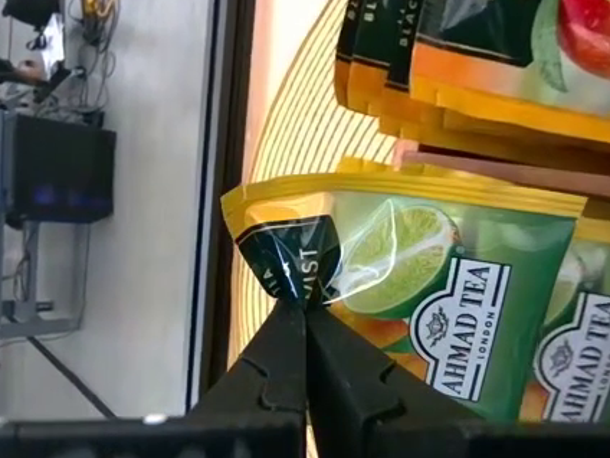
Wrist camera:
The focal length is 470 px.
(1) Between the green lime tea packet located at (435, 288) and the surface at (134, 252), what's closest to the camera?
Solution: The green lime tea packet located at (435, 288).
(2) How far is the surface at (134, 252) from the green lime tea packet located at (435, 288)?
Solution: Around 217.3 centimeters.
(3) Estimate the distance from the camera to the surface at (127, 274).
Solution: Around 215.8 centimeters.
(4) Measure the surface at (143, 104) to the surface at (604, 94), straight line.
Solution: Around 222.1 centimeters.
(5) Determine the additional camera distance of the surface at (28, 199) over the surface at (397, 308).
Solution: Around 191.0 centimeters.
